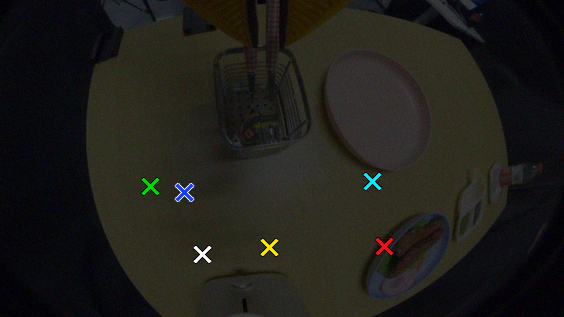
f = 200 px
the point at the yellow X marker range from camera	0.262 m
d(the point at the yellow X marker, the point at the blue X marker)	0.144 m
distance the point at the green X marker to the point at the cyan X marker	0.321 m
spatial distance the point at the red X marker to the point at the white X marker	0.276 m
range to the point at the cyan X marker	0.289 m
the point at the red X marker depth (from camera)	0.268 m
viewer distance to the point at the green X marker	0.238 m
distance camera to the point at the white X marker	0.247 m
